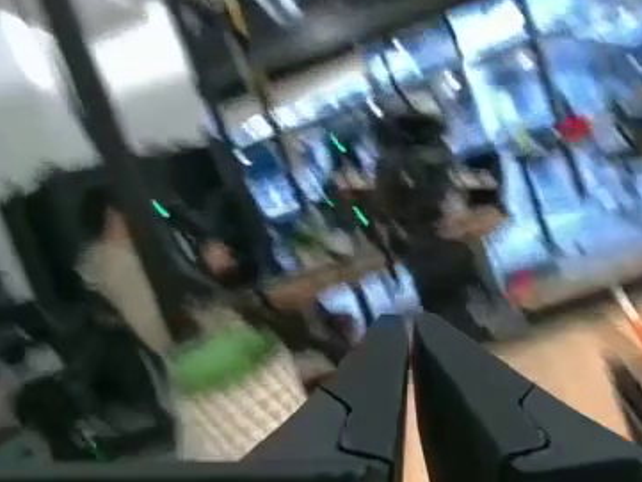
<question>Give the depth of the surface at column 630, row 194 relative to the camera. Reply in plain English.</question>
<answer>The depth at the surface at column 630, row 194 is 3.97 m.</answer>
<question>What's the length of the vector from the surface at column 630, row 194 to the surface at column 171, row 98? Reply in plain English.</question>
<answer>The actual distance between the surface at column 630, row 194 and the surface at column 171, row 98 is close to 3.29 m.</answer>
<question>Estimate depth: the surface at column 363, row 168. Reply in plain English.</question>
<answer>The distance between the lens and the surface at column 363, row 168 is 0.63 m.</answer>
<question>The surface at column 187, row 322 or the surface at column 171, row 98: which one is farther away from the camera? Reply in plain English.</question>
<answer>Comparing the surface at column 187, row 322 with the surface at column 171, row 98, the object at greater depth is the surface at column 171, row 98.</answer>
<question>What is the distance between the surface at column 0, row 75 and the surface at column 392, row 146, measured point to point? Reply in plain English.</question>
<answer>The distance of the surface at column 0, row 75 from the surface at column 392, row 146 is about 4.08 m.</answer>
